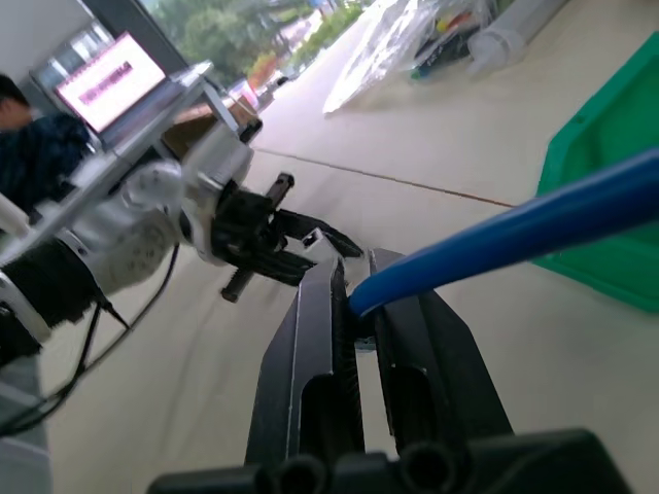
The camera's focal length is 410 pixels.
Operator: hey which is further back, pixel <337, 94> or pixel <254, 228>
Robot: pixel <337, 94>
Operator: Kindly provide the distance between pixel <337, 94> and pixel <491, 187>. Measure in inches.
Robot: 12.5 in
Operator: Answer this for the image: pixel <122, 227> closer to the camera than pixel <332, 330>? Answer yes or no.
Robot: no
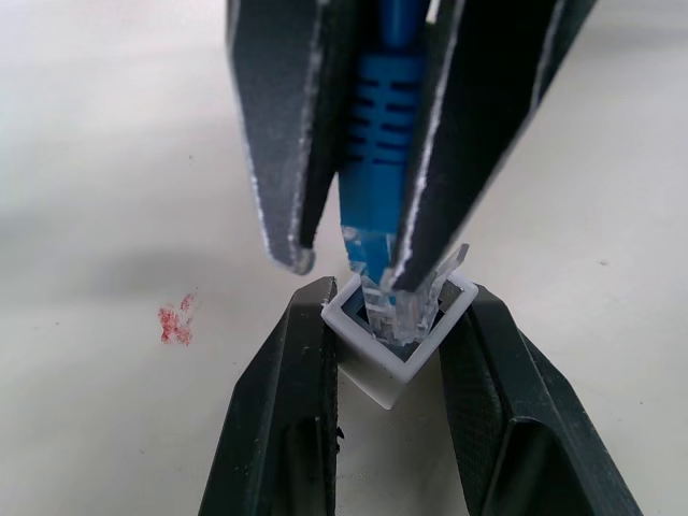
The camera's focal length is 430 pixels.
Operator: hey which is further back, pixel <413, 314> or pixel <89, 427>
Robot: pixel <89, 427>
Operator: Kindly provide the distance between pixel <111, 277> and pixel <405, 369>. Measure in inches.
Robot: 3.2 in
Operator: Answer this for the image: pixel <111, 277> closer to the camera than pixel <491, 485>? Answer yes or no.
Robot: no
